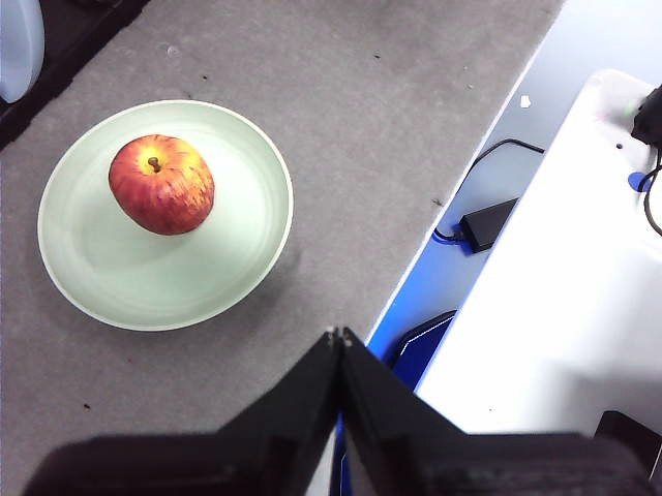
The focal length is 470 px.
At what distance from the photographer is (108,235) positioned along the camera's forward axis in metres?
0.39

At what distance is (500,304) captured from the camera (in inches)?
14.67

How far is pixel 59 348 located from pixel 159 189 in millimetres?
152

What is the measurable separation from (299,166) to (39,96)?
0.793 feet

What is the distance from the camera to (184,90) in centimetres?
44.1

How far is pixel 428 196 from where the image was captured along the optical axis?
0.41 metres

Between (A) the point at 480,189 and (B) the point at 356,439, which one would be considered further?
(A) the point at 480,189

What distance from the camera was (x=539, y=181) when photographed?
0.41 metres

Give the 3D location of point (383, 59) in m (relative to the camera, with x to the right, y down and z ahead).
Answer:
(0.043, -0.183, 0.454)

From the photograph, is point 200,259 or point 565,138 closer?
point 200,259

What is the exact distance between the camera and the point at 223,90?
0.44m

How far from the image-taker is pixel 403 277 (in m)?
0.39

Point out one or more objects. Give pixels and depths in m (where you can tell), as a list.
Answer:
- plate (123, 279): 0.377 m
- black cable (502, 143)
- apple (162, 184): 0.335 m

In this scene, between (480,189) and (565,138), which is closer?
(565,138)

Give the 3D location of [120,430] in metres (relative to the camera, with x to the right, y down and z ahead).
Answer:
(-0.160, 0.133, 0.346)

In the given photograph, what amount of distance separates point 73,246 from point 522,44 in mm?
447

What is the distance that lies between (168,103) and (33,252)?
0.17 metres

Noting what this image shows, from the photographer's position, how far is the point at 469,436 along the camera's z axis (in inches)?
2.24
